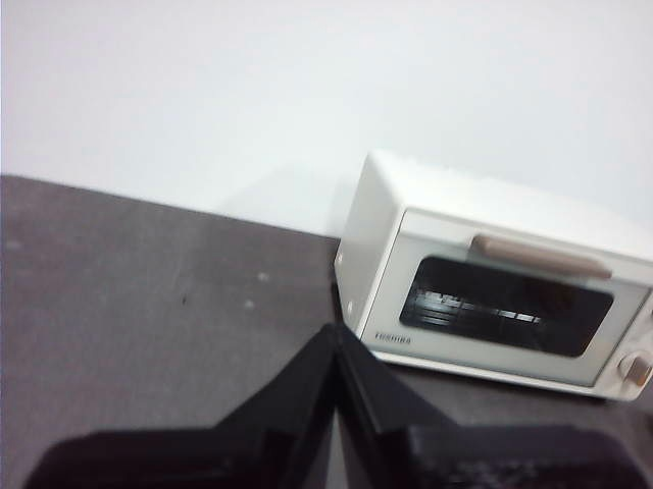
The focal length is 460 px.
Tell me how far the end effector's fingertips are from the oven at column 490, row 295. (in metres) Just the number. 0.396
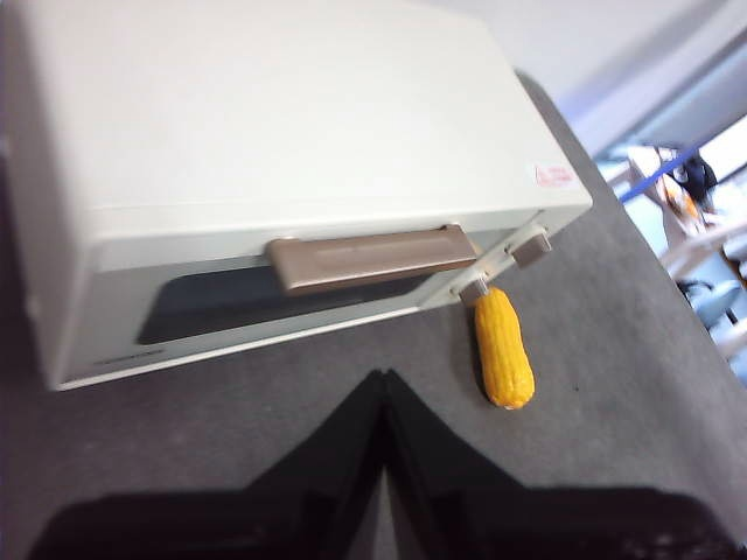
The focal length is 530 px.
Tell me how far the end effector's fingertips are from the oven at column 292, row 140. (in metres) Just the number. 0.195
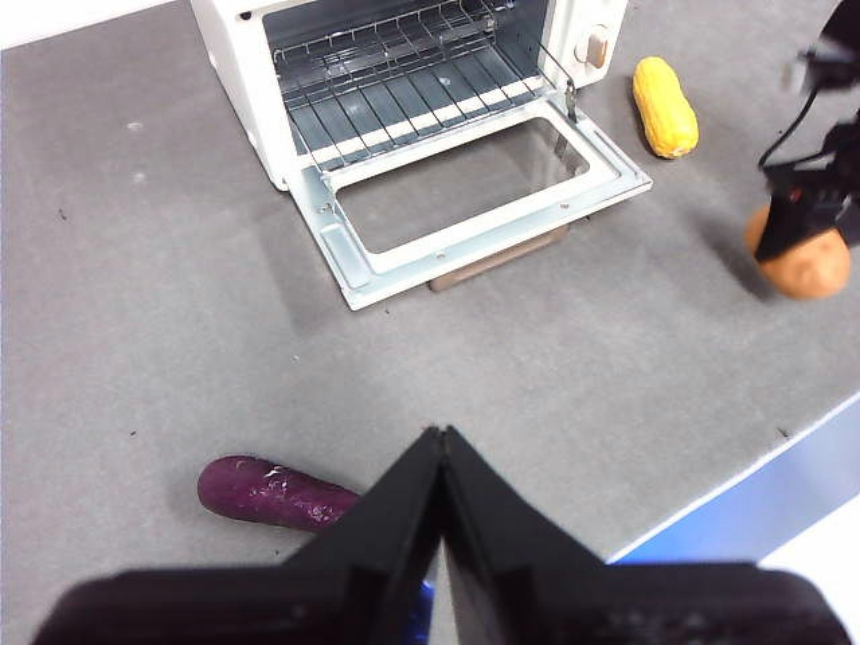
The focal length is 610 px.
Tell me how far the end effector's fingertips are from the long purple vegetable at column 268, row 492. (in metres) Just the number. 0.314
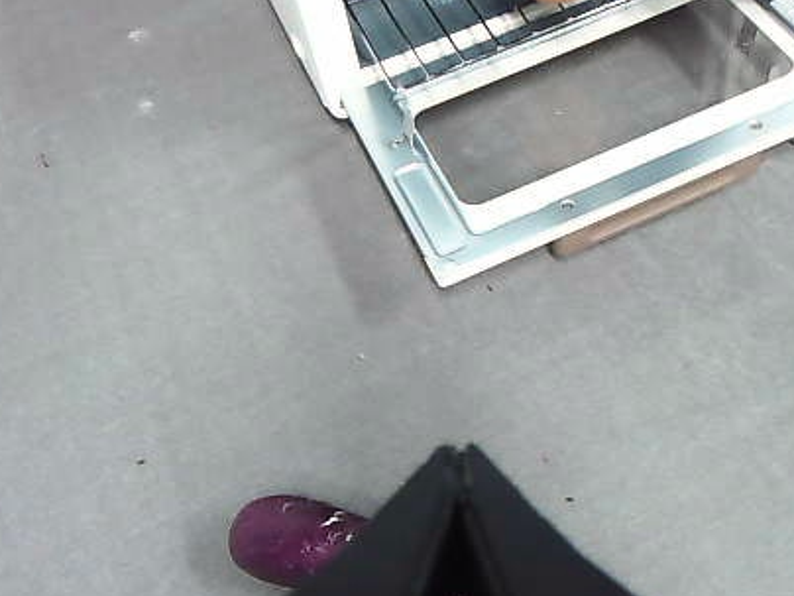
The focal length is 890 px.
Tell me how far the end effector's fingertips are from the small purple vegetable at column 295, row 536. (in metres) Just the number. 0.320
